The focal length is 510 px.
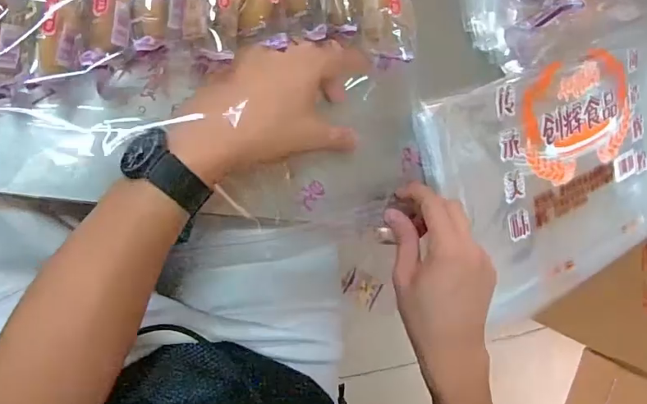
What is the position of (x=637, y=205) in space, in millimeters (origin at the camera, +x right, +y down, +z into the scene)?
(385, 8, 533)

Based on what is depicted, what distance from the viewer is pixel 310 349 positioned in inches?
18.43

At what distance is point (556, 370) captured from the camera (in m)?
1.485

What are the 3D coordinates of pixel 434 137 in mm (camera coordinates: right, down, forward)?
(92, -52, 407)

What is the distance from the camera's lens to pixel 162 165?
0.891ft

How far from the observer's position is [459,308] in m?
0.359

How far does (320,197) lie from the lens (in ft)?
1.287

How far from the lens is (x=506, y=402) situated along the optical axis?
1577mm

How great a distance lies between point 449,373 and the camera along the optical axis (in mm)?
358

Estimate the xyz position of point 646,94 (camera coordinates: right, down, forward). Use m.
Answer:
(0.398, -0.126, 0.517)

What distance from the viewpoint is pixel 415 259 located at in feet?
1.294

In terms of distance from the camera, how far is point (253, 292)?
480 mm
